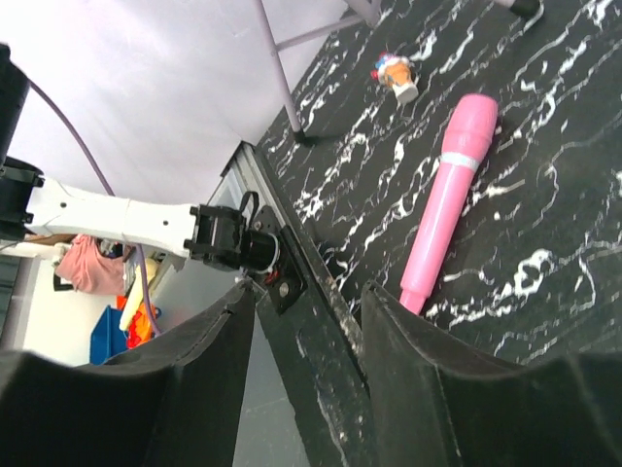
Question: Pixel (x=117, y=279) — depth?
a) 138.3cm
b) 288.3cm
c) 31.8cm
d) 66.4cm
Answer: a

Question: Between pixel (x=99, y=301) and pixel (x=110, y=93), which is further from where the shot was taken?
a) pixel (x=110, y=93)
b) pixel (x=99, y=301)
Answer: b

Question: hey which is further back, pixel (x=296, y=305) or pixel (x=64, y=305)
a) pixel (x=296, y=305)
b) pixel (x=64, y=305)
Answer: b

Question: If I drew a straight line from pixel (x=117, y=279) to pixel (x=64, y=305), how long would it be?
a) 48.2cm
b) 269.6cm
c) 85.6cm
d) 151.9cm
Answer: d

